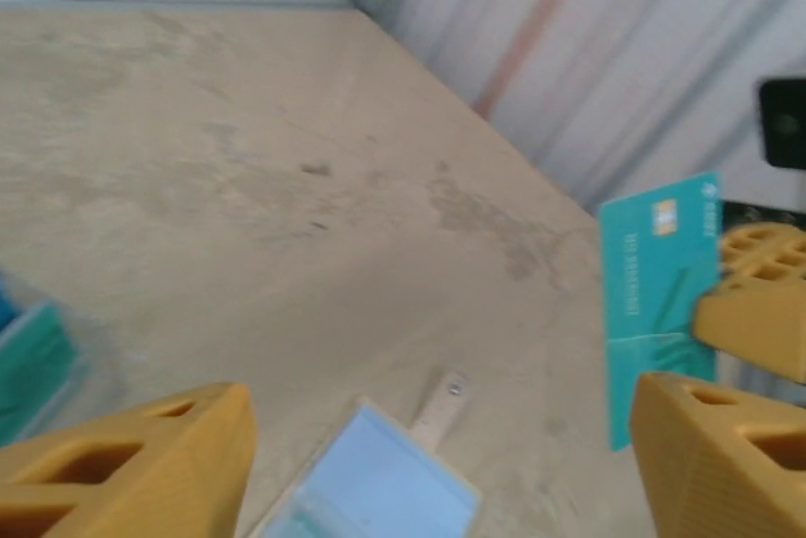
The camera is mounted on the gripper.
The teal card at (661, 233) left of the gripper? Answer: no
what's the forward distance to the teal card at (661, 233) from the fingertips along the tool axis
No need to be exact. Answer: 0.08 m ahead.
